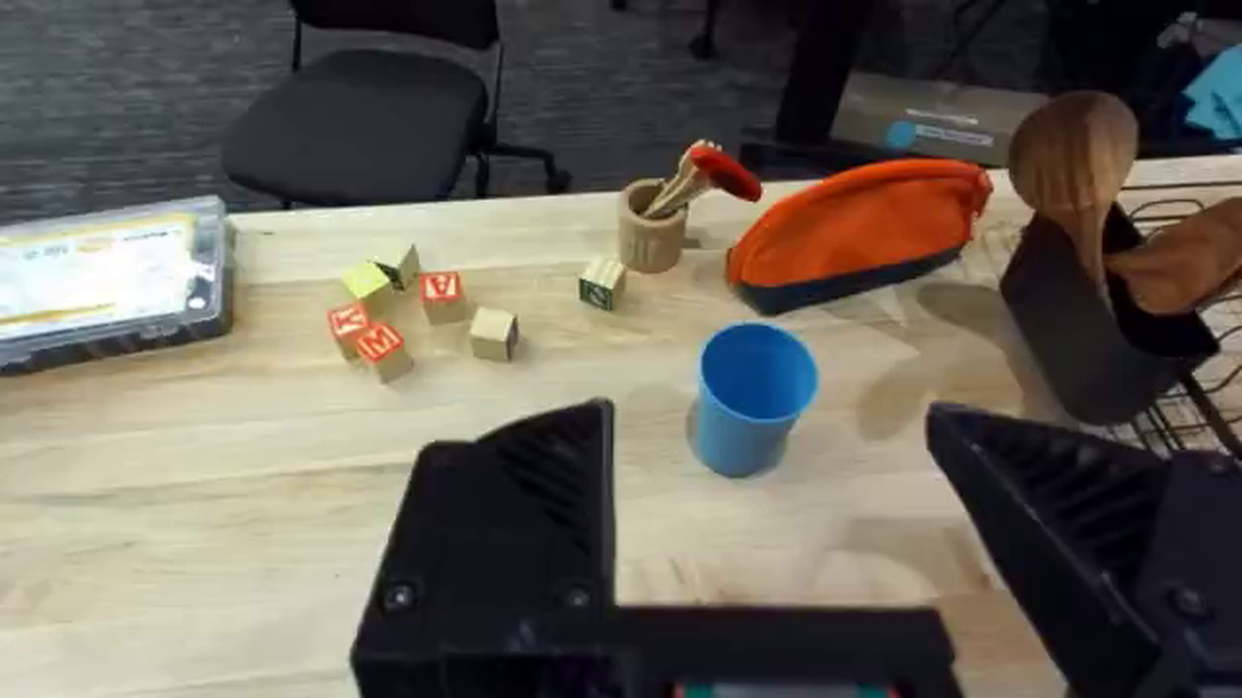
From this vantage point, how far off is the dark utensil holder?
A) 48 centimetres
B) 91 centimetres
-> A
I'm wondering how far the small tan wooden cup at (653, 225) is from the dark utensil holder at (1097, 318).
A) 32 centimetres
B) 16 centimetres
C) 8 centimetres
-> A
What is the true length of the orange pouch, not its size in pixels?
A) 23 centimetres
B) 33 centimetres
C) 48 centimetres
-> A
